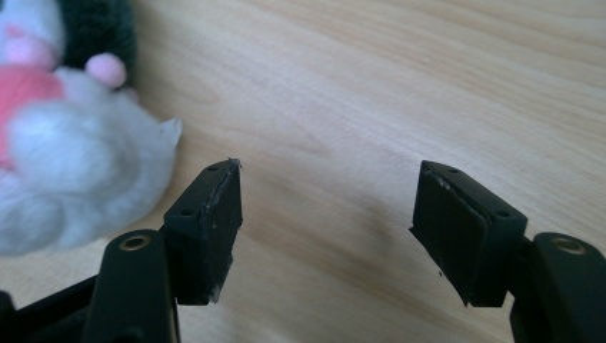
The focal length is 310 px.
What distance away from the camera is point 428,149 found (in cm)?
12.5

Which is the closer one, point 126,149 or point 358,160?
point 126,149

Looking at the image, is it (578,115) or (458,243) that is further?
(578,115)

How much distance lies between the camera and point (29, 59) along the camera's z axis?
0.256 ft

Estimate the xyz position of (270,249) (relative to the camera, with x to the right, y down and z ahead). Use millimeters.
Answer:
(-12, 29, 115)

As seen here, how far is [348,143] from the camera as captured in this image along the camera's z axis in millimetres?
125

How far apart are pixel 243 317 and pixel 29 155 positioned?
80 mm

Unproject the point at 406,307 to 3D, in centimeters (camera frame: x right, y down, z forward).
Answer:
(3.8, 4.9, 11.2)

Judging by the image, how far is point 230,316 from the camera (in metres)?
0.109

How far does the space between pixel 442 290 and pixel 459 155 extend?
53 mm

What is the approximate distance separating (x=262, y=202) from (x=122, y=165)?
52 mm

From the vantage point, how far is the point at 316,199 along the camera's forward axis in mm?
119

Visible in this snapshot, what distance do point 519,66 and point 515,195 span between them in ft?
0.191

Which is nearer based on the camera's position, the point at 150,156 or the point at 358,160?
the point at 150,156

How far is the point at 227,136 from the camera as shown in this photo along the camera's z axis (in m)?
0.124

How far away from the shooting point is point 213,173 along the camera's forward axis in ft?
0.280

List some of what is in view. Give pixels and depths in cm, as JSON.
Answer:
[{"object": "plush toy", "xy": [65, 143], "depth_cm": 6.7}]

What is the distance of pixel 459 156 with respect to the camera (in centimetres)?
12.5
